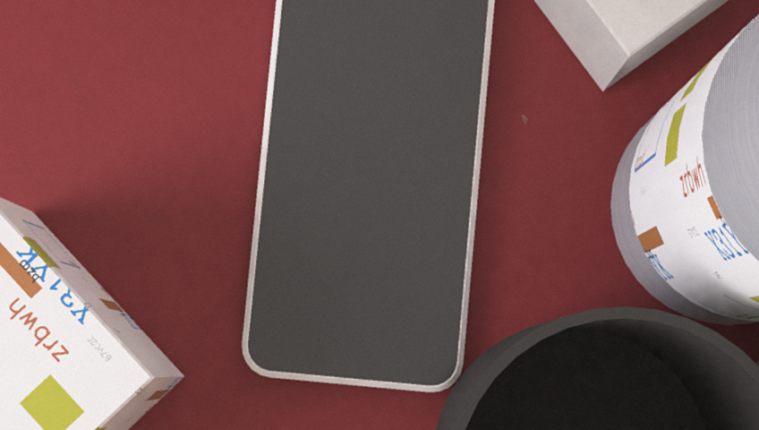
Question: Measured from the camera, is the surface at [745, 210] farther than the surface at [363, 179]?
Answer: no

Question: What distance separates the surface at [640, 141] from the camera? In m, please.
Answer: 0.472 metres

Question: Please report the distance between the lens and the surface at [479, 69]. In m, please.
Answer: 0.508 metres

Question: What distance is there between the surface at [640, 141] and the surface at [479, 69]? In m, please.
Answer: 0.063 metres

